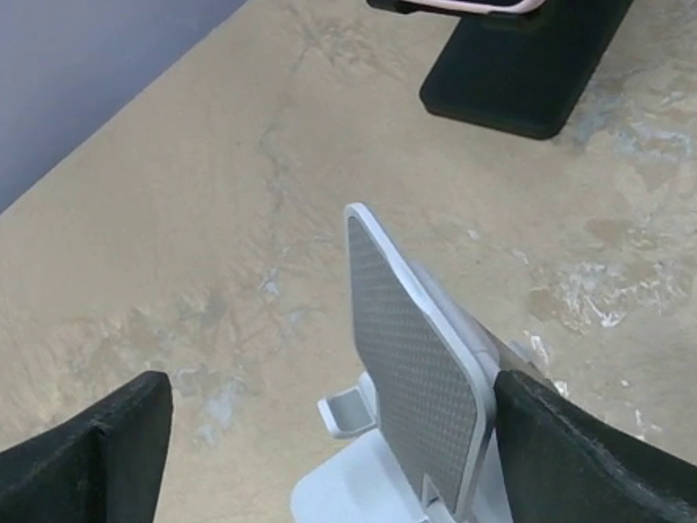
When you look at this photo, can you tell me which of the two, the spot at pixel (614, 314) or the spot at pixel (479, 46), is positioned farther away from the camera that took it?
the spot at pixel (479, 46)
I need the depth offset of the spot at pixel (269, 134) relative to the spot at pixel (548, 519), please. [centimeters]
26.0 cm
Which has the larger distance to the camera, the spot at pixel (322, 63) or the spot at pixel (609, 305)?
the spot at pixel (322, 63)
